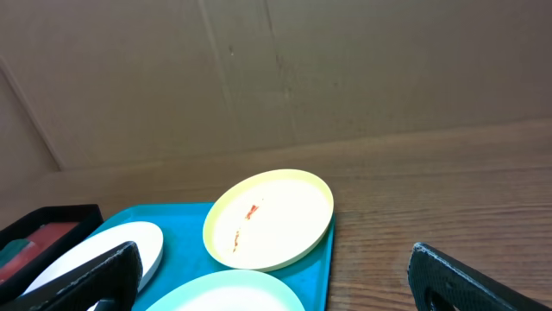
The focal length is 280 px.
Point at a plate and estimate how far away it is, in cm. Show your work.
Location: (267, 220)
Endpoints: (207, 251), (329, 190)
Apparent size = sqrt((329 - 207)^2 + (251 - 190)^2) = 136 px
Physical size ≈ 17.9 cm
Distance = focal length * physical size / apparent size = 280 * 17.9 / 136 = 36.9 cm
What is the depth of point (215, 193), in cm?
53.6
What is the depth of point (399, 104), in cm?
55.3
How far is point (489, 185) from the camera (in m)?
0.371
